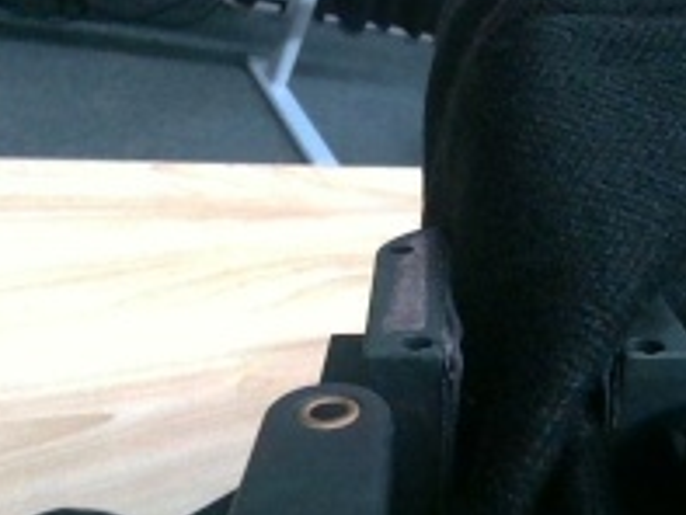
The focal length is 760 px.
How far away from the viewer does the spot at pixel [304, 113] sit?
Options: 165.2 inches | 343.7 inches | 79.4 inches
79.4 inches
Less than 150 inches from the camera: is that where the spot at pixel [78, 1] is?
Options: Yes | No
Yes
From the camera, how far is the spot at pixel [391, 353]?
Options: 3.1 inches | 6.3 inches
3.1 inches
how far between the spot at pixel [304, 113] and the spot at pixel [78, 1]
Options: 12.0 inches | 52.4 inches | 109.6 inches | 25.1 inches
25.1 inches
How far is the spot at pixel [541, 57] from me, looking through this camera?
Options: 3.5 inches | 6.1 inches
3.5 inches
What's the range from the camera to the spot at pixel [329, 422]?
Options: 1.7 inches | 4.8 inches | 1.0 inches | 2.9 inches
2.9 inches
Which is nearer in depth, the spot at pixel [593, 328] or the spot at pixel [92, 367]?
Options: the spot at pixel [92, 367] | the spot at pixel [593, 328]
the spot at pixel [593, 328]
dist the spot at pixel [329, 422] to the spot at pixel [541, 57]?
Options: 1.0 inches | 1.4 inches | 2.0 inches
2.0 inches
